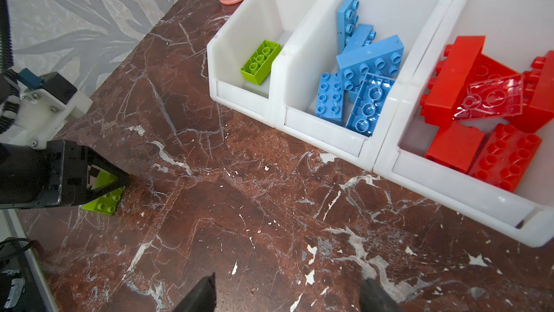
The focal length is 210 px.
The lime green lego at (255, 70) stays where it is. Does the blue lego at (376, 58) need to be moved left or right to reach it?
left

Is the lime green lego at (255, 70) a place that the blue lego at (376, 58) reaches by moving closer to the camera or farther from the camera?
farther

